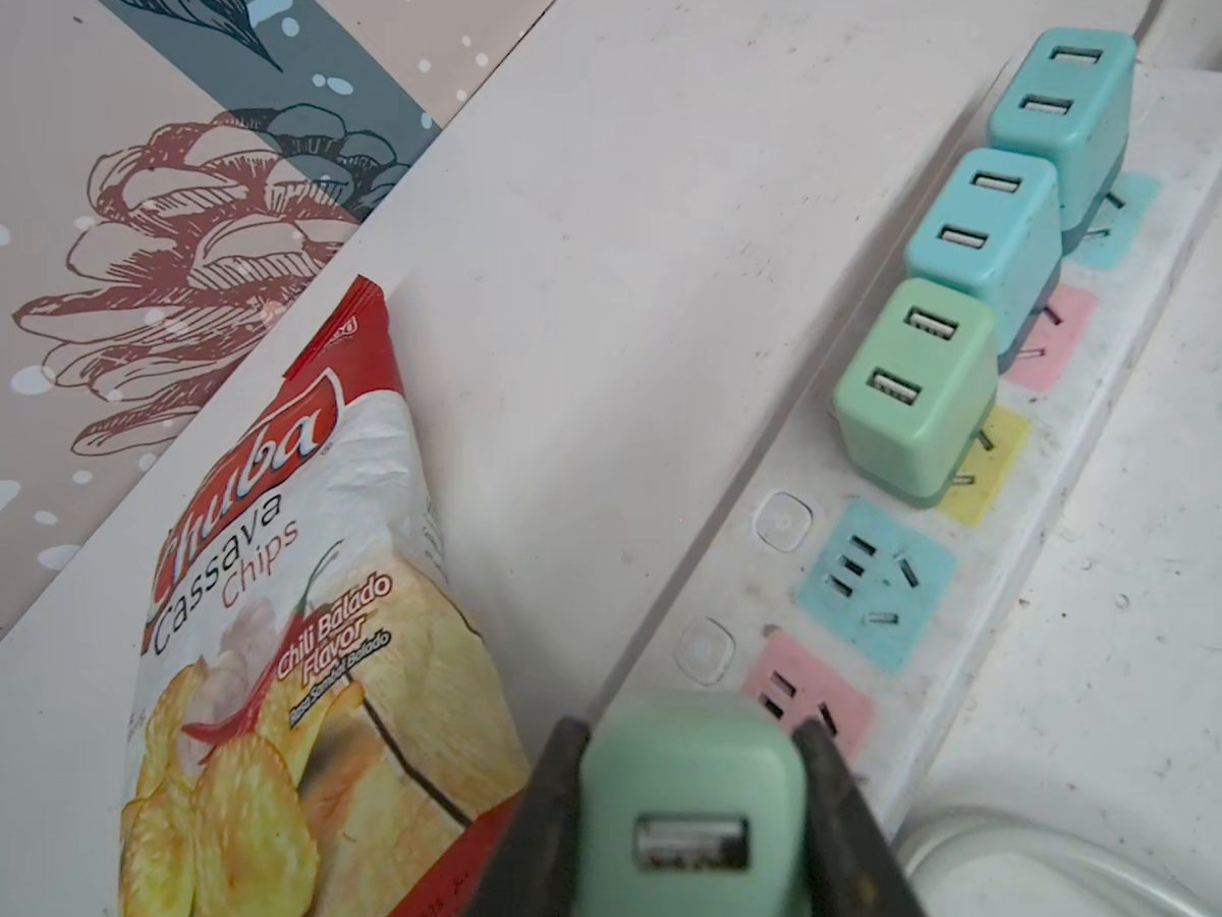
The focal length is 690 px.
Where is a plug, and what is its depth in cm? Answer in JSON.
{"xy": [693, 829], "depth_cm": 7.5}
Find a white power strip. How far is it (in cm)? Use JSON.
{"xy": [1091, 354], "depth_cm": 19.5}
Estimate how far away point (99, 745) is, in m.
0.335
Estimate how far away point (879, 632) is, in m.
0.184
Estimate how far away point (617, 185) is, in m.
0.365
